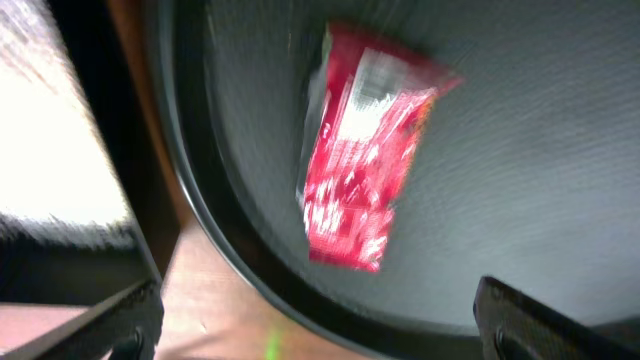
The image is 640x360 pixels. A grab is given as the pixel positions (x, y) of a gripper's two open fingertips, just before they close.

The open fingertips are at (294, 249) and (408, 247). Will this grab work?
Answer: No

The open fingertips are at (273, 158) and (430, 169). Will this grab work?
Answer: Yes

